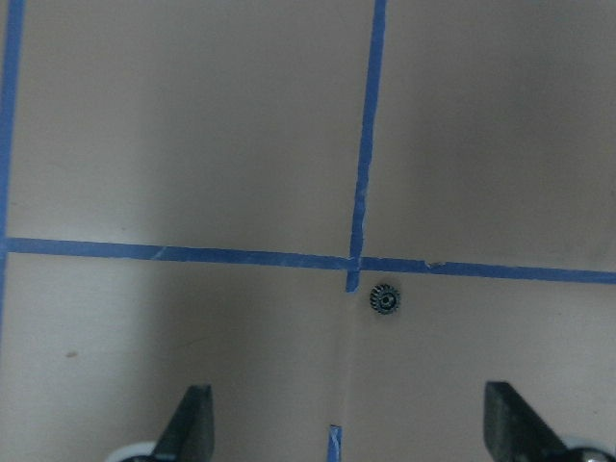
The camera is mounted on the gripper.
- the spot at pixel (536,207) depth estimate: 35.2 centimetres
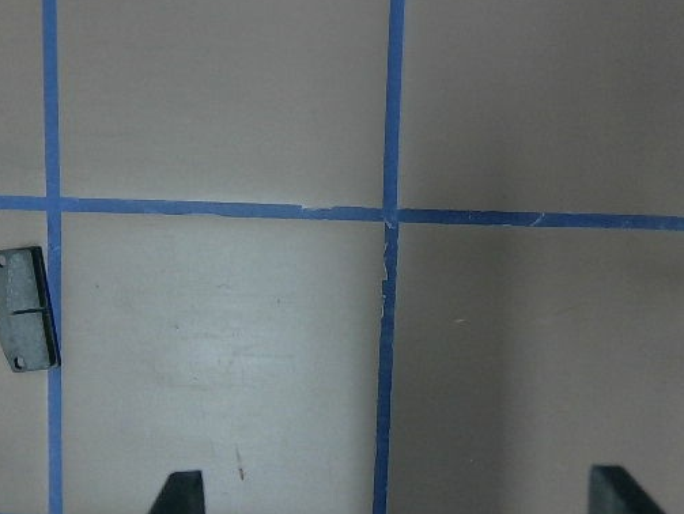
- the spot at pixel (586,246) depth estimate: 44.4 centimetres
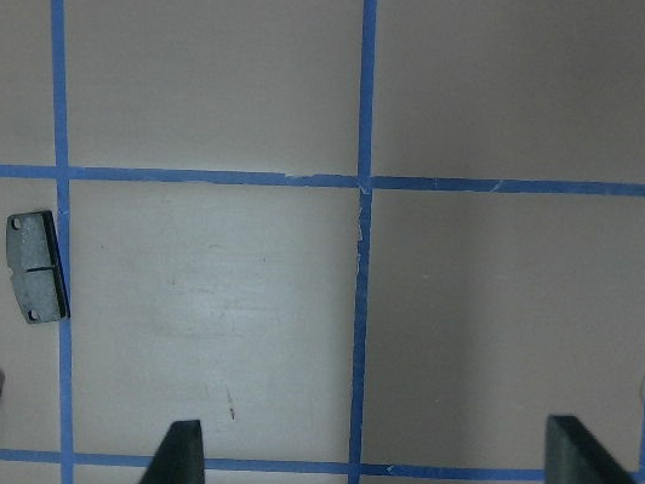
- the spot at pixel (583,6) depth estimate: 41.9 centimetres
